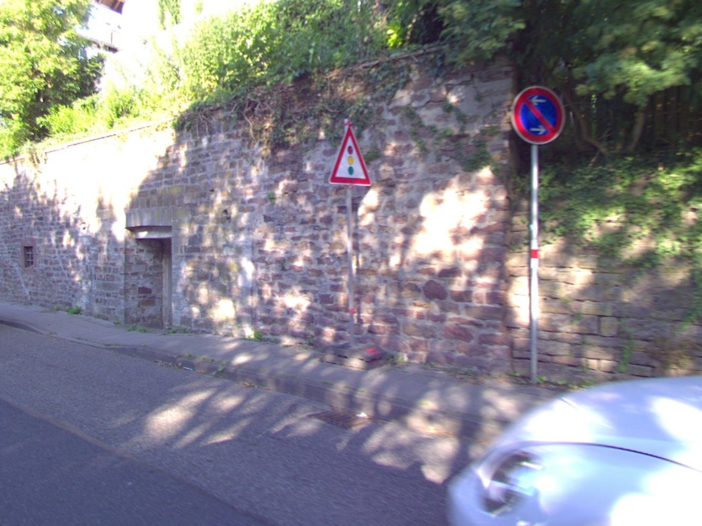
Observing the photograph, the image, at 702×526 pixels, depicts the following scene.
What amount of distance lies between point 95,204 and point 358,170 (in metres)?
6.96

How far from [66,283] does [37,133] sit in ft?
14.7

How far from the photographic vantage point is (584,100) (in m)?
5.66

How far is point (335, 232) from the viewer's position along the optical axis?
7358 mm

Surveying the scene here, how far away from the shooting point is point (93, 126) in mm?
12090

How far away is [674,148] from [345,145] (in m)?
3.51

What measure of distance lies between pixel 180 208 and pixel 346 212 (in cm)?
363

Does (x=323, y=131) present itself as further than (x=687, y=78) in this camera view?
Yes

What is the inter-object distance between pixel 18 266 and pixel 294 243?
970 cm

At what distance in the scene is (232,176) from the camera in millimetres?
8490

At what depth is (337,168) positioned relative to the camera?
21.0 ft

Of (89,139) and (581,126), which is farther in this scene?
(89,139)

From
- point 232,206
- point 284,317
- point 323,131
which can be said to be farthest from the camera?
point 232,206

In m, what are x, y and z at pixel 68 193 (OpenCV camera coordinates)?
(-6.55, -1.56, 11.70)

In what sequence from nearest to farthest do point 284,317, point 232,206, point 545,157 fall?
point 545,157 → point 284,317 → point 232,206

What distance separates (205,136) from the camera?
891 cm

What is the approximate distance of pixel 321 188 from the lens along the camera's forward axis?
7.48 metres

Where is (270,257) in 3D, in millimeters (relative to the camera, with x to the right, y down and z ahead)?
(-1252, -84, 8100)

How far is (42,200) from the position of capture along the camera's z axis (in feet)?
40.8

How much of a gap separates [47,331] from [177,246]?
3.15 metres

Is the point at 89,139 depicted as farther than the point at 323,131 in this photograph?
Yes

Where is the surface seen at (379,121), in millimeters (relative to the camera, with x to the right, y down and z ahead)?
(354, -1773, 6822)

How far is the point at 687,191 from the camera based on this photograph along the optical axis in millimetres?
5404
